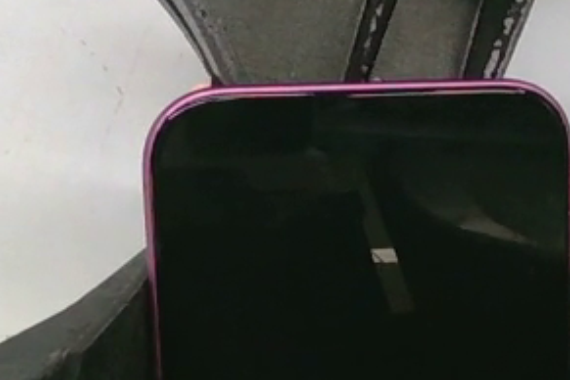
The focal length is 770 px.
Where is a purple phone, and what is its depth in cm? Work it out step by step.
Position in the image: (361, 241)
Endpoints: (158, 359), (569, 357)
Size in the image = sqrt((569 - 158)^2 + (359 - 357)^2) = 411 px
Real size ≈ 6.7 cm
Distance = focal length * real size / size in the image = 770 * 6.7 / 411 = 12.6 cm
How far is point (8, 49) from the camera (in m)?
0.432
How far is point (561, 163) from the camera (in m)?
0.125
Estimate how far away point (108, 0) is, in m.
0.418
